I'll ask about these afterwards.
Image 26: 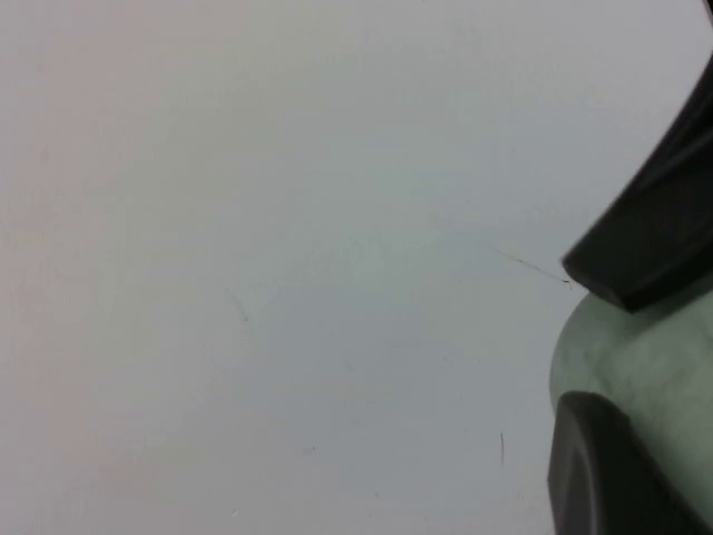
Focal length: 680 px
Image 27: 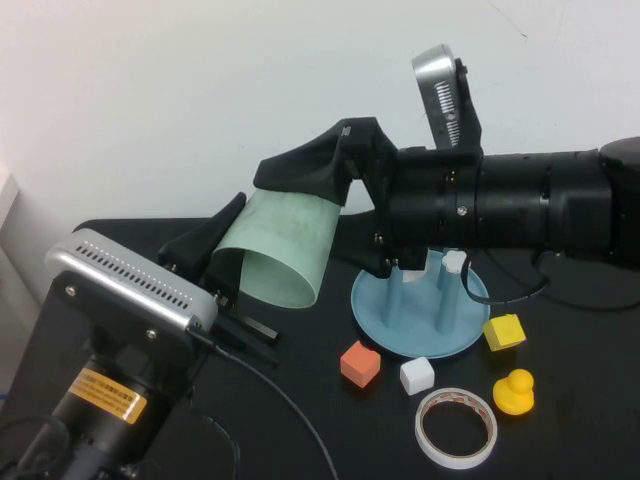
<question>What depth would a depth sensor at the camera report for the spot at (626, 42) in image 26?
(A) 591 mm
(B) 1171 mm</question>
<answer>(A) 591 mm</answer>
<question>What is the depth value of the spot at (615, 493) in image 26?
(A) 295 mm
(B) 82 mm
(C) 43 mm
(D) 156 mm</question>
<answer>(B) 82 mm</answer>
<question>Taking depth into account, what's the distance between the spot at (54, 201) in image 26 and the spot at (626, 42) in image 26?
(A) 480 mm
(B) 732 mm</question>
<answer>(A) 480 mm</answer>
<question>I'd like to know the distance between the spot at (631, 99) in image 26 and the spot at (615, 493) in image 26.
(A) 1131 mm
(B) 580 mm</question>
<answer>(B) 580 mm</answer>
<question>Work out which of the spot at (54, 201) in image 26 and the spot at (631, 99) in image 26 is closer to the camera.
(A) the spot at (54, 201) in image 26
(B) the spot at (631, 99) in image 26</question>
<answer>(A) the spot at (54, 201) in image 26</answer>
